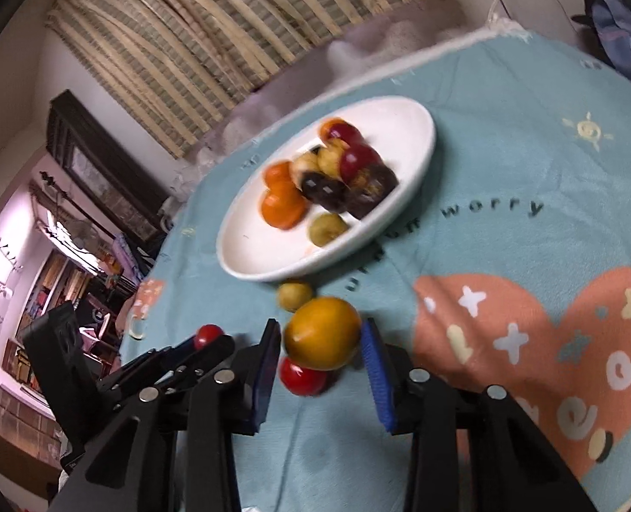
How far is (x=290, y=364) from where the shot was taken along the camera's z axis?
13.9cm

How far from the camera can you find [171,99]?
0.93 m

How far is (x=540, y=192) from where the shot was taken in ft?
0.38

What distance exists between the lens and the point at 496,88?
18.6 cm

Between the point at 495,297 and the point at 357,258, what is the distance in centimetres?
10.3

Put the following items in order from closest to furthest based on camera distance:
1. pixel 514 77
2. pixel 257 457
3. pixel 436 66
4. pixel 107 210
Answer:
pixel 257 457
pixel 514 77
pixel 436 66
pixel 107 210

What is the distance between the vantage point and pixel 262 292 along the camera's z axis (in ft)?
0.79

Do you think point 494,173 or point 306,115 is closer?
point 494,173

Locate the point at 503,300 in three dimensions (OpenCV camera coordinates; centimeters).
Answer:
(9.6, 2.3, 10.9)

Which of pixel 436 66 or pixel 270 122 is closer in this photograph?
pixel 436 66

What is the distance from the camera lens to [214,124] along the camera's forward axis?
1.07 meters

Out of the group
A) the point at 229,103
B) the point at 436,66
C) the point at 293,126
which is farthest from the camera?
the point at 229,103

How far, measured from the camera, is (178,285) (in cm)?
38.0

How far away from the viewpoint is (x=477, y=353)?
0.10 meters

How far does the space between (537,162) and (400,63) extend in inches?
16.06

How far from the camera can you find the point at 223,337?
0.19 metres

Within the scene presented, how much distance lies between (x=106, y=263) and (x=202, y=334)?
9.719 feet

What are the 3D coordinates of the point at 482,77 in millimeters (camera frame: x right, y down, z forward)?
(194, -213, 210)

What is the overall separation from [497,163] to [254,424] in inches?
8.26

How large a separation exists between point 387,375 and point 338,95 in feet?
1.70

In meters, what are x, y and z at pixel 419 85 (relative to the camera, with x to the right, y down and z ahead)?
(0.144, -0.242, 0.295)

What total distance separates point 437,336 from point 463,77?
314mm
